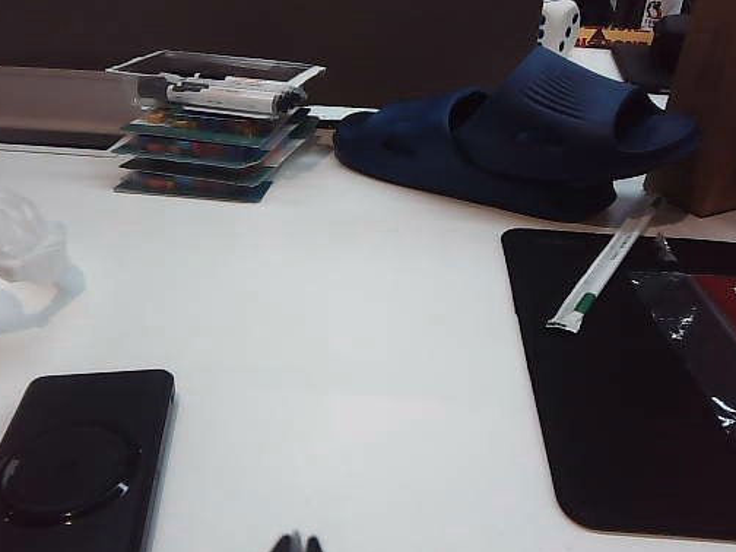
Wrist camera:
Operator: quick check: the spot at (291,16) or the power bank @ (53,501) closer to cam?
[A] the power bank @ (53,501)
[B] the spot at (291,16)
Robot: A
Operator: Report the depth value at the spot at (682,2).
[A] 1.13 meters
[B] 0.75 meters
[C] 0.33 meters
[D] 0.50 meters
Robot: A
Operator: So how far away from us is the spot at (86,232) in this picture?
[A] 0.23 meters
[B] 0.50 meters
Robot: B
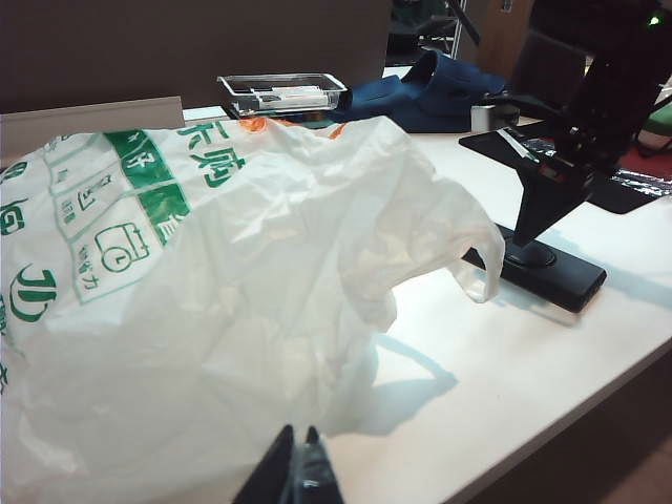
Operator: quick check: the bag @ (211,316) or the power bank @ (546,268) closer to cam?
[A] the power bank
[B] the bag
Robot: B
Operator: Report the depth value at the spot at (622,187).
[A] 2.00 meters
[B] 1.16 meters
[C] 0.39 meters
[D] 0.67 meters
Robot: D
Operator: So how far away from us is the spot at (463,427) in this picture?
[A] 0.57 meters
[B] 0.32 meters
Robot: B
